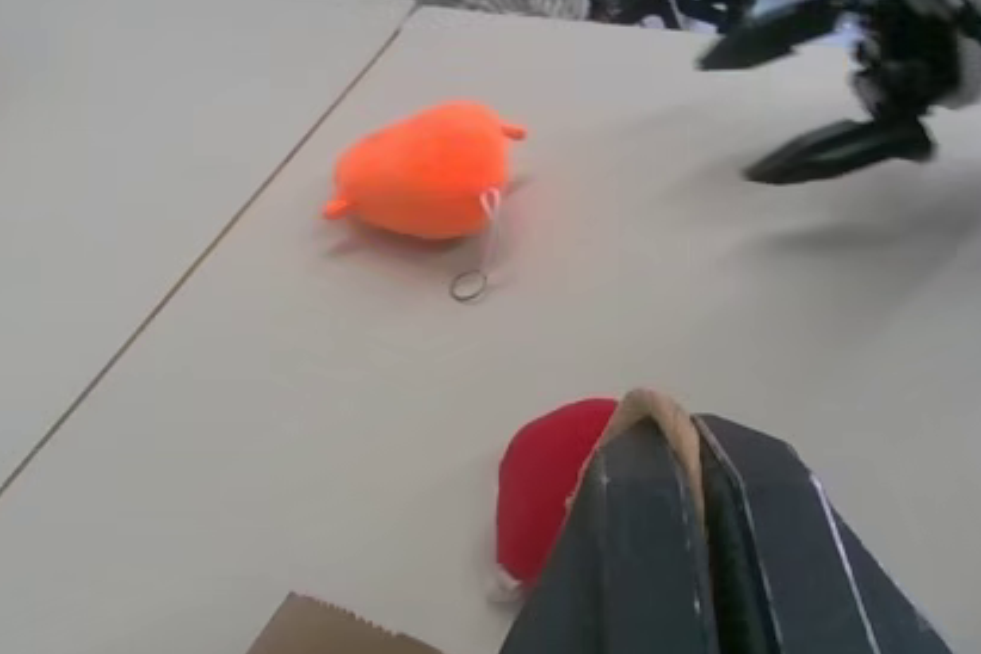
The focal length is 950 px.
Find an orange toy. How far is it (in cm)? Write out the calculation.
Pixel: (418, 180)
Edges: (410, 235), (438, 105)
Size in the image = √((438 − 410)² + (235 − 105)²) = 133 px
True size ≈ 6.3 cm
Depth = focal length × true size ÷ size in the image = 950 × 6.3 ÷ 133 = 45.0 cm
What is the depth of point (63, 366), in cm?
40.2
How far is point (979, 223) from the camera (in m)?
0.477
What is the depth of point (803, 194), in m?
0.496
